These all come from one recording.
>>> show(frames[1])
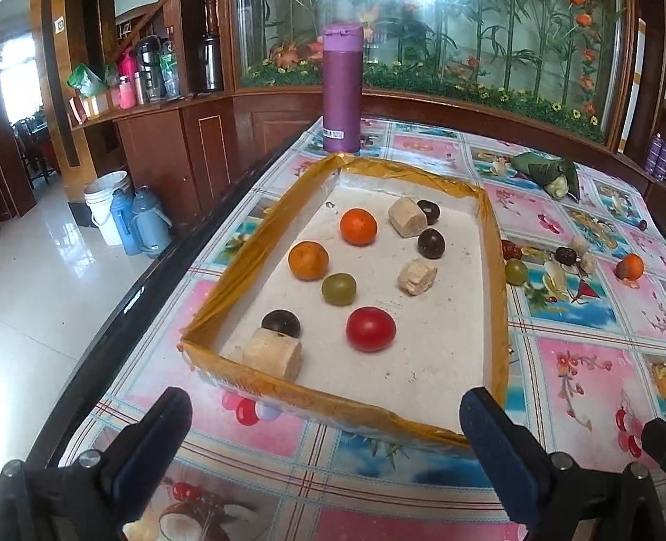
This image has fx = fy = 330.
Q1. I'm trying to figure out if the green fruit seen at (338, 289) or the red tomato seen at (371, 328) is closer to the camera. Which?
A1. The red tomato is closest.

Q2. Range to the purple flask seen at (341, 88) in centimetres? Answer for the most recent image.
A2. Maybe 44.6 centimeters.

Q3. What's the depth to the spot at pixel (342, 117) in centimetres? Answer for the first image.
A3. I'd estimate 47.6 centimeters.

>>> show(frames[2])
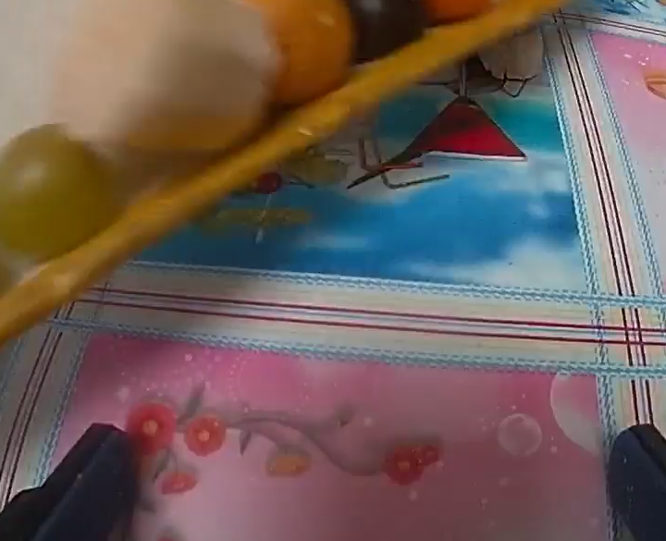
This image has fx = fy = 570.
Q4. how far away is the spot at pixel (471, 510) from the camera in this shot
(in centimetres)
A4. About 10.4 centimeters.

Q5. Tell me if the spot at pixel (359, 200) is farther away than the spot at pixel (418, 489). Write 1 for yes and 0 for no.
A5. 1

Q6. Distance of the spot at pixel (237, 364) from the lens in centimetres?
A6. 12.6 centimeters from the camera.

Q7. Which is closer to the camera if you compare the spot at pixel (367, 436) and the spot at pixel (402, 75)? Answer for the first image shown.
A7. Pretty sure it's the spot at pixel (367, 436).

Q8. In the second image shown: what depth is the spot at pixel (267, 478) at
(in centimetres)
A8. The spot at pixel (267, 478) sits about 11.1 centimeters away.

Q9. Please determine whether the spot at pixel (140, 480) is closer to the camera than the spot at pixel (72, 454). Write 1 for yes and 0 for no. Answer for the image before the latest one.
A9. 1

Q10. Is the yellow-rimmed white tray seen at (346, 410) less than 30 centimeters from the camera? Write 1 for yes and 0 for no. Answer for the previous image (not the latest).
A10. 1

